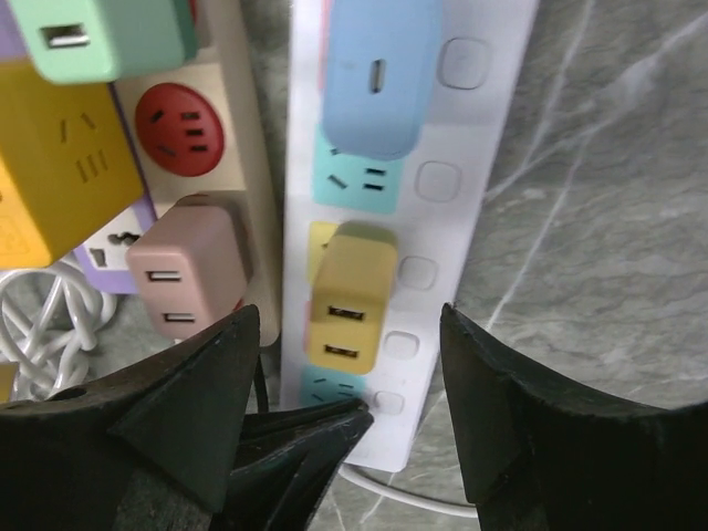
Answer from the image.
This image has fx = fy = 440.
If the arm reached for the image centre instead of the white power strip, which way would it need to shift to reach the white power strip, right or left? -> right
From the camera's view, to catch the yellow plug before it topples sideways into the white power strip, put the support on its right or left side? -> right
